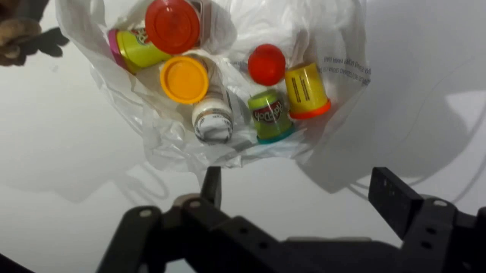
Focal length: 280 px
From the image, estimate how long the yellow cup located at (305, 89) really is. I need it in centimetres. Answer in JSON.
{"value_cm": 6.0}
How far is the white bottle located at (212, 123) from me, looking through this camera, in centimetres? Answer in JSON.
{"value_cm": 28.9}
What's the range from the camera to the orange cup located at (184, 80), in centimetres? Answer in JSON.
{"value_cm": 29.9}
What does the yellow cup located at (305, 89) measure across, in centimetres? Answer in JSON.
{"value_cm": 4.2}
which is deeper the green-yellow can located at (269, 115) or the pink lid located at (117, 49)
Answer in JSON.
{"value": "green-yellow can"}
